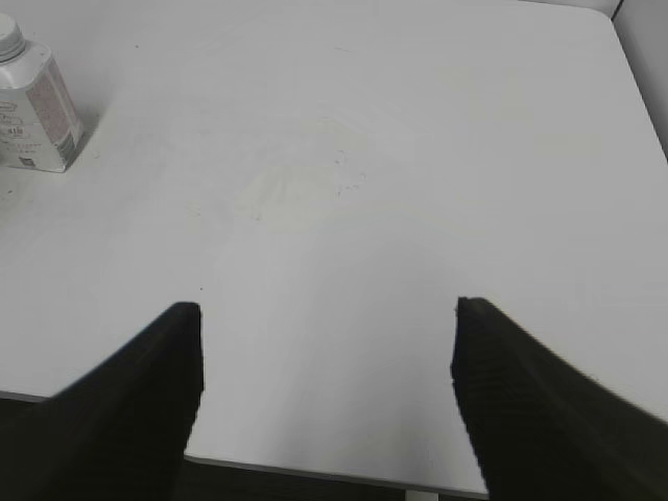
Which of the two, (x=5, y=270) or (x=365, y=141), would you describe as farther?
(x=365, y=141)

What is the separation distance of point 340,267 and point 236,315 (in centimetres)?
9.0

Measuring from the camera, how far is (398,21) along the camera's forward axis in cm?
62.7

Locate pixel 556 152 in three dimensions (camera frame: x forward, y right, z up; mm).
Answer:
(501, 214, 76)

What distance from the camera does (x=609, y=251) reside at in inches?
17.02

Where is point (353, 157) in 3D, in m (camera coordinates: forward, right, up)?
(0.486, 0.016, 0.071)

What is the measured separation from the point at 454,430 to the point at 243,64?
1.399 ft

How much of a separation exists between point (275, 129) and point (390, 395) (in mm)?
279

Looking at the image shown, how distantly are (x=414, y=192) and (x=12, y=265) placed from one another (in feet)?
1.09

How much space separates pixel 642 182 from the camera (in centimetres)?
48.3

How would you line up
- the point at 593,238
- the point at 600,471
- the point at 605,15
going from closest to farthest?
the point at 600,471 < the point at 593,238 < the point at 605,15

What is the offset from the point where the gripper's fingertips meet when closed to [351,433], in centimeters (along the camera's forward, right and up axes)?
(21.3, 1.1, -10.6)

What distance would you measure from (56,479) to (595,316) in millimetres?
408

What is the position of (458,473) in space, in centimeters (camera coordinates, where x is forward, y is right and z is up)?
(32.4, 7.7, -15.2)

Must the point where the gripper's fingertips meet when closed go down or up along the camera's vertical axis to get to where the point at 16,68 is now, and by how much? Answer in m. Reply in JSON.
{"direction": "up", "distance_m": 0.138}

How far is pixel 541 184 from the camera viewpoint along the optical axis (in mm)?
475

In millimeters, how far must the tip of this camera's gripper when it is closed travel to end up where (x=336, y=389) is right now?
245

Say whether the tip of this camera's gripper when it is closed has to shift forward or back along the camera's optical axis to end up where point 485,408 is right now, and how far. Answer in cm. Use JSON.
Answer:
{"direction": "back", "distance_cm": 1.9}

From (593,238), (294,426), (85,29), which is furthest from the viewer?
(85,29)

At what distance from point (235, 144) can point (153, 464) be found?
42.2cm

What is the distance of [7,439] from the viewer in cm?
6.9

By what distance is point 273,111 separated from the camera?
1.708 ft

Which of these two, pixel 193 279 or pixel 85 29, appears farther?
pixel 85 29

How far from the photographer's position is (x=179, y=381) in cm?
10.3

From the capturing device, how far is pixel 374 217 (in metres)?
0.44

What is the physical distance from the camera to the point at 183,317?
0.348 ft

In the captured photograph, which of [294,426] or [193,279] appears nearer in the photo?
[294,426]
